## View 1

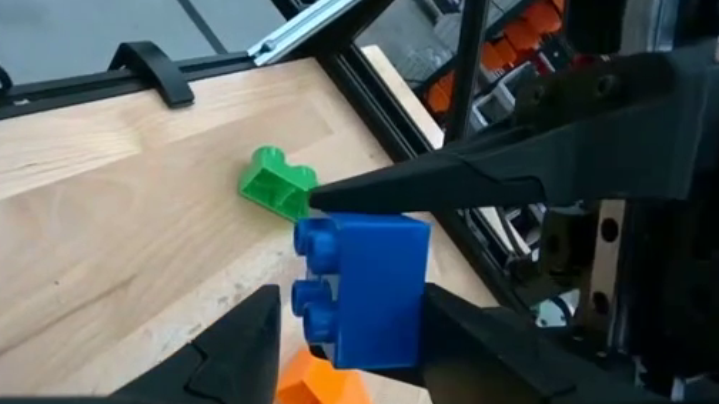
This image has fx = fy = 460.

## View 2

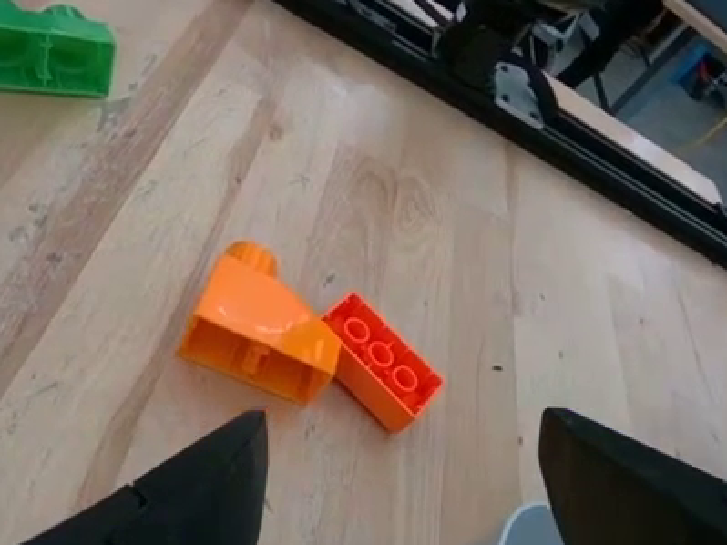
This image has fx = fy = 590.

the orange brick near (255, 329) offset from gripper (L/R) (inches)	left by 2
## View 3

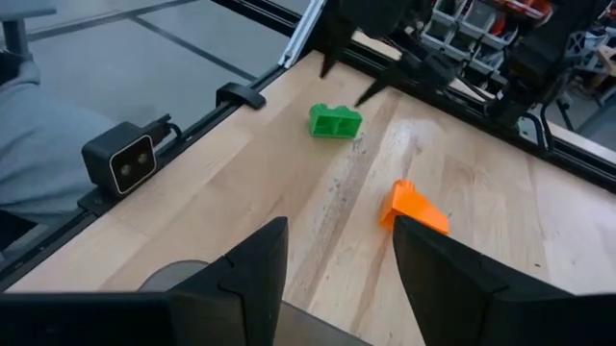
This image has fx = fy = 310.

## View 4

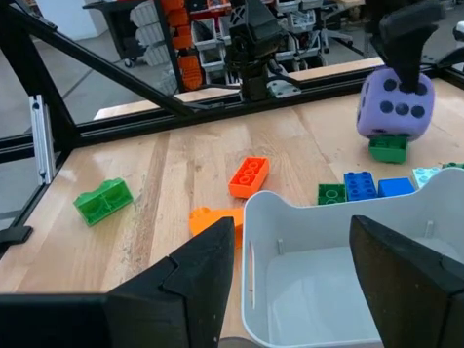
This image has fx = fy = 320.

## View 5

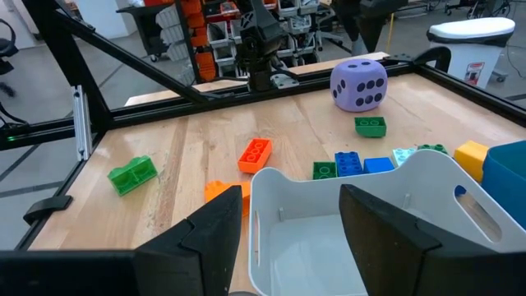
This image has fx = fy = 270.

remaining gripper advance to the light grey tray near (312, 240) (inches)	5
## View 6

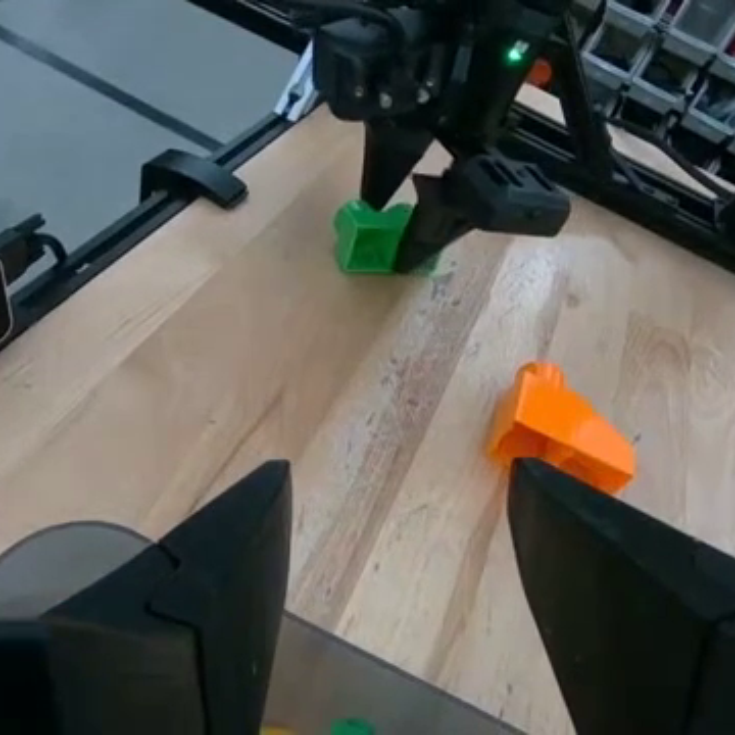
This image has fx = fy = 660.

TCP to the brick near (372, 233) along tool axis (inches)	12
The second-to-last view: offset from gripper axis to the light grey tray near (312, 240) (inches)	right by 2, then down by 5
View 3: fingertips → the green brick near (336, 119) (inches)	12
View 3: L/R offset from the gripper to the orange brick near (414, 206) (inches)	right by 4
